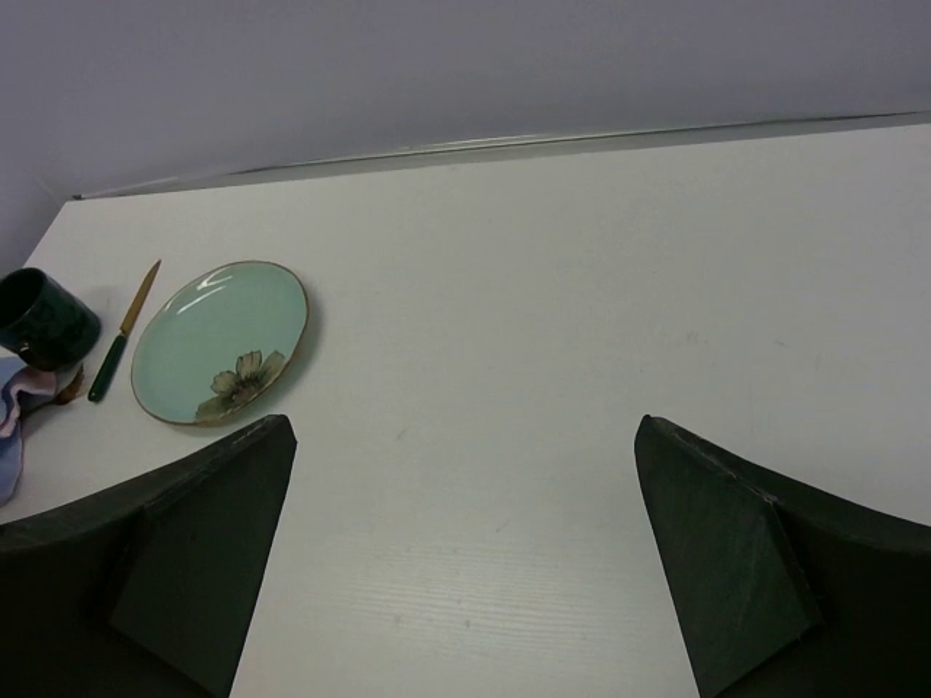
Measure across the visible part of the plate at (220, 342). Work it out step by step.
Real size ≈ 20.1 cm
Edges: (149, 414), (291, 272)
Size in pixels = √((291 - 149)² + (414 - 272)²) = 201 px
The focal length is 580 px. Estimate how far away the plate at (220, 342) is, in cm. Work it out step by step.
Depth = focal length × real size / size in pixels = 580 × 20.1 / 201 = 58.0 cm
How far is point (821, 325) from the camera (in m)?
0.44
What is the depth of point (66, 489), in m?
0.55
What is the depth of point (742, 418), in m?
0.42
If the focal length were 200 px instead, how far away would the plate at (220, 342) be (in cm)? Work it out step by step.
Depth = focal length × real size / size in pixels = 200 × 20.1 / 201 = 20.0 cm
